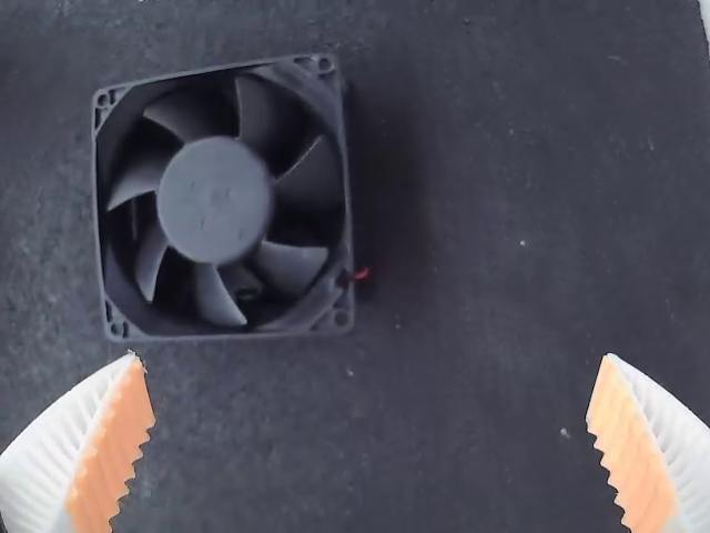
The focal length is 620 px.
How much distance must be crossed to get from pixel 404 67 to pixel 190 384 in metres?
0.153

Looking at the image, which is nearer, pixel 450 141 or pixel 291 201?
pixel 291 201

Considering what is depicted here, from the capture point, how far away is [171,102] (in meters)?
0.199

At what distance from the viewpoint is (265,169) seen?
0.199 metres

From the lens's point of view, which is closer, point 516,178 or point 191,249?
point 191,249

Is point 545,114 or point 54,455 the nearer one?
point 54,455

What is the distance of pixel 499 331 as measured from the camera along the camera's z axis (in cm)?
23.0

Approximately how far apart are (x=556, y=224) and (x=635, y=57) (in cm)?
8.2

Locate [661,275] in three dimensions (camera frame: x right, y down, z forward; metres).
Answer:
(0.122, -0.002, 0.223)

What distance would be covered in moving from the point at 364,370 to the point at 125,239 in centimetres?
10.4

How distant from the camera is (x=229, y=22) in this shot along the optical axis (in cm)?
22.4

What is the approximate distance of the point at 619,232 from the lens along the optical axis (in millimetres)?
222

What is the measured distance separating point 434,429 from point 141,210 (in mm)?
140

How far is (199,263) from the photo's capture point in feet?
0.676

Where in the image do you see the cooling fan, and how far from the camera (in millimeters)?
(223, 194), 200 millimeters

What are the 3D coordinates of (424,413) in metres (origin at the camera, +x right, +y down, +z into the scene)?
(0.024, 0.052, 0.235)

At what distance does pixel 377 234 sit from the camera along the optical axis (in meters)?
0.229

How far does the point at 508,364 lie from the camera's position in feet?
0.758
